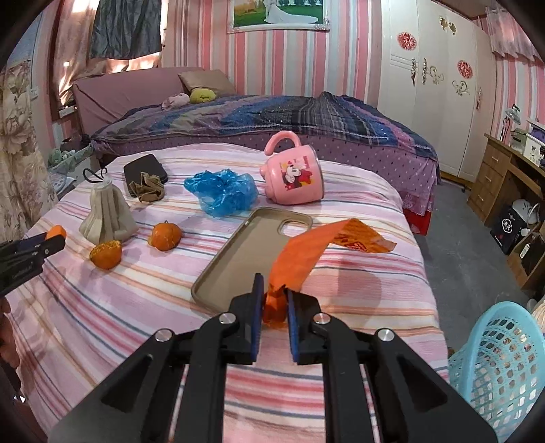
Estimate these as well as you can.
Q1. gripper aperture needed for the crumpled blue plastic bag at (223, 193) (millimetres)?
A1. Looks like 76 millimetres.

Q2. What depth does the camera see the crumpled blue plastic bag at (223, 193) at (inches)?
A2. Roughly 9.5 inches.

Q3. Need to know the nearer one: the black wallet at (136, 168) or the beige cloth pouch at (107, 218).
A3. That would be the beige cloth pouch.

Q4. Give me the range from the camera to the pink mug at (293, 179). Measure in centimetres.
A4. Roughly 25.2 centimetres.

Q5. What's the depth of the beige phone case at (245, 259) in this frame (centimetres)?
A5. 20.6 centimetres from the camera.

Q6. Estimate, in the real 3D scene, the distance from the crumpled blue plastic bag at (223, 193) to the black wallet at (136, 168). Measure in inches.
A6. Approximately 10.9 inches.

